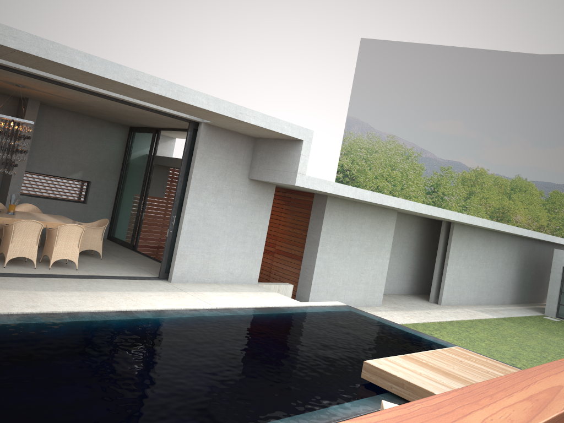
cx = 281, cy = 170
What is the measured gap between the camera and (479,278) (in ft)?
63.0

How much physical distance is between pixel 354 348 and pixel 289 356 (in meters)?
1.43

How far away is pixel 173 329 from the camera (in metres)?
6.72

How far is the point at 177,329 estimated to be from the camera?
675 centimetres

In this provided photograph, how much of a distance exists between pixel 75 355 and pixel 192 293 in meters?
3.91

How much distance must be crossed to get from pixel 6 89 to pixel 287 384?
8.87 meters

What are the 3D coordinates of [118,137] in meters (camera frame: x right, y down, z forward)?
(-4.59, -0.93, 13.68)

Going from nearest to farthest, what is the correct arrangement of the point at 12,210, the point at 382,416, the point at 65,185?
the point at 382,416 → the point at 65,185 → the point at 12,210

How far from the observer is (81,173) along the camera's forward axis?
13050mm

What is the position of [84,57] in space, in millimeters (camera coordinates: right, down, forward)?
(-2714, -1562, 6690)

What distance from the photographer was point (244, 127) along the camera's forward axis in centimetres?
948

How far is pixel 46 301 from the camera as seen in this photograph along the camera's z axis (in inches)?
272

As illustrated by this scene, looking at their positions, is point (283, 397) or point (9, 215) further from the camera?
point (9, 215)

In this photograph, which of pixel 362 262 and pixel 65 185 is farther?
pixel 362 262

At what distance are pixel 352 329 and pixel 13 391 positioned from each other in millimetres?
5809

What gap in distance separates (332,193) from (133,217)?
5.58 metres

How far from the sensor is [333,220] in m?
12.9

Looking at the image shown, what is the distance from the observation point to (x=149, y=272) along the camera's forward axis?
10107mm

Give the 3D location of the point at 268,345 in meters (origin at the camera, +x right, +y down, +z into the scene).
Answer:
(-0.19, 2.44, 6.80)

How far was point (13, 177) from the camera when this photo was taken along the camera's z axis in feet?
36.9

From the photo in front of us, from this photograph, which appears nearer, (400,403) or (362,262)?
(400,403)

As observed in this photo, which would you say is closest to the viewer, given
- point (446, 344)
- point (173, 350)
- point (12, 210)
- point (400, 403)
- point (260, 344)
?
point (400, 403)

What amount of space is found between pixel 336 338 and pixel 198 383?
10.9 ft
